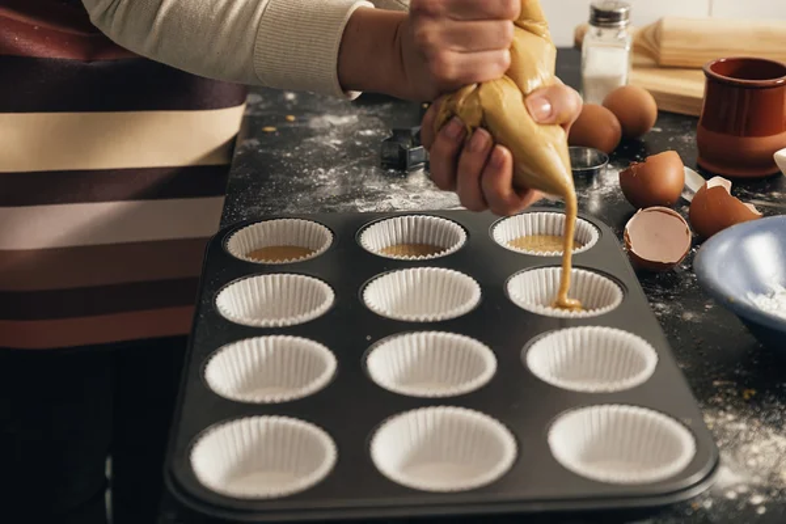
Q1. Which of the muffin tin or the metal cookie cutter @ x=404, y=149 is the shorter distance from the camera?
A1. Closer: the muffin tin

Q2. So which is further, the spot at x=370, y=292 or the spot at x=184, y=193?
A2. The more distant is the spot at x=184, y=193.

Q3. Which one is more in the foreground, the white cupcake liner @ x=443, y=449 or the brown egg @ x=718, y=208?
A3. The white cupcake liner is closer to the camera.

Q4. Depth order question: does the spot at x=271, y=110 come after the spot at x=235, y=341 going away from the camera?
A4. yep

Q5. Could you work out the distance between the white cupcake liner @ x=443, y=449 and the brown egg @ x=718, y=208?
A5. It comes to 0.291 metres.

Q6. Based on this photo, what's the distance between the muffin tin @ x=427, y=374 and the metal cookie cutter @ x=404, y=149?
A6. My estimate is 0.285 metres.

